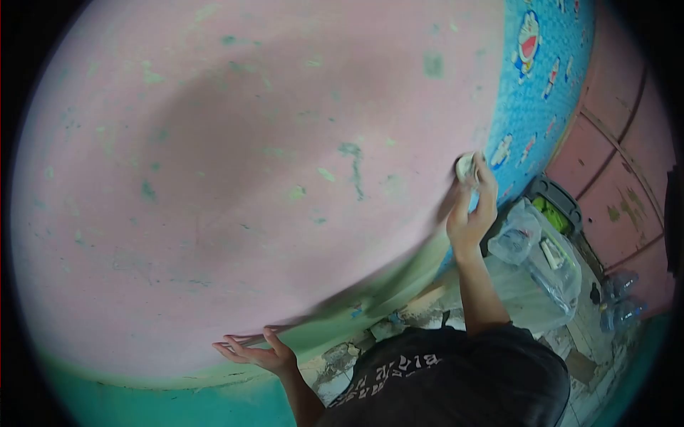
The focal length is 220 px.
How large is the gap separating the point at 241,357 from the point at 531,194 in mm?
1415

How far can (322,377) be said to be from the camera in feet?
4.23

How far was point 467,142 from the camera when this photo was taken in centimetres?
24.7

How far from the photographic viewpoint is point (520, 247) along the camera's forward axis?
503 mm

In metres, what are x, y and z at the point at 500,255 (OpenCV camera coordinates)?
(0.432, 0.095, 0.501)

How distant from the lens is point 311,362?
4.469 ft

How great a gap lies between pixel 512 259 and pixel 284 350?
614 millimetres

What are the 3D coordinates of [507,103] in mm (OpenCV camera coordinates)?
(241, -178, 227)

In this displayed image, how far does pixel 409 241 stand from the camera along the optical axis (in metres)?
0.41

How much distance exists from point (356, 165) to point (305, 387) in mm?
473

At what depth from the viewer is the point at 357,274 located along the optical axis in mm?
392

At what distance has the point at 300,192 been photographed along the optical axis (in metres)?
0.18

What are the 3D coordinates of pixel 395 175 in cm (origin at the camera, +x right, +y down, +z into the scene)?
(5.1, -4.9, 22.6)

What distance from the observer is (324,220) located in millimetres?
221

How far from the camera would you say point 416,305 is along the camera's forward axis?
4.602ft
